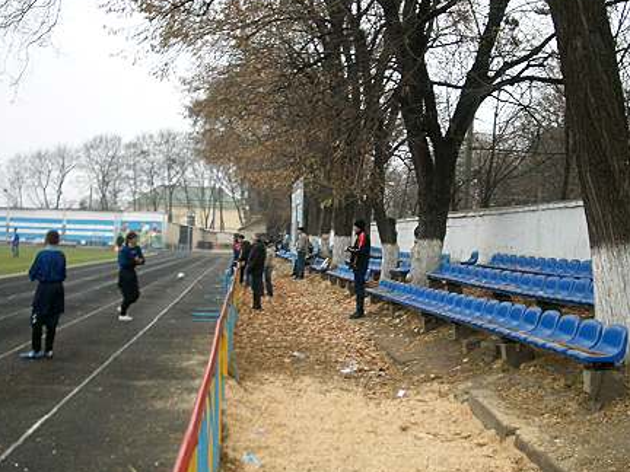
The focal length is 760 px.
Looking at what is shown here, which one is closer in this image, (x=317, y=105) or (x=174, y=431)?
(x=174, y=431)

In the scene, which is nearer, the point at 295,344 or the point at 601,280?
the point at 601,280

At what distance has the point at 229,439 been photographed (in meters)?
7.30

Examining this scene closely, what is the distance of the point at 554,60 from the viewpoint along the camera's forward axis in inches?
695

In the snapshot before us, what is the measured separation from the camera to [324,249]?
3842 centimetres

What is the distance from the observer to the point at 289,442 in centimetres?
739

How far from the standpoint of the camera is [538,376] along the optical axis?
27.4 feet

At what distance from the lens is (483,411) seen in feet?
25.4

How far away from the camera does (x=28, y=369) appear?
420 inches

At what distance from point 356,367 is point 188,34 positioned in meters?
7.59

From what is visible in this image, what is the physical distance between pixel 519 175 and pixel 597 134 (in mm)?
24110

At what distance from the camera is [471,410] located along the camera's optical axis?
27.0ft

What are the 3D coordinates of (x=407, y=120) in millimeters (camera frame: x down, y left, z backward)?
(-2360, -1890, -15509)

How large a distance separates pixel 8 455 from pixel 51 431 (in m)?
0.80

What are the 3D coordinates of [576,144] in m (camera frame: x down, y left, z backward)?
(-0.96, -2.76, -7.93)

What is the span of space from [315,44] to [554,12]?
911 centimetres

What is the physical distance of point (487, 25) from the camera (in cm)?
1539

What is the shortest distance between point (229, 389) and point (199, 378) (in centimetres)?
124

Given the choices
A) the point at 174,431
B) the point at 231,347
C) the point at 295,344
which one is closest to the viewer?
the point at 174,431

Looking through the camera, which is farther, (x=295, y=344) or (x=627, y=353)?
(x=295, y=344)

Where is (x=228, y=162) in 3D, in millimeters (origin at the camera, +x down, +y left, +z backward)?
(-3218, 3790, -33670)

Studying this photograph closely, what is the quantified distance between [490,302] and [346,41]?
6.75 metres

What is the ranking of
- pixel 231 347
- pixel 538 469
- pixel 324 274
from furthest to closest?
pixel 324 274 > pixel 231 347 > pixel 538 469
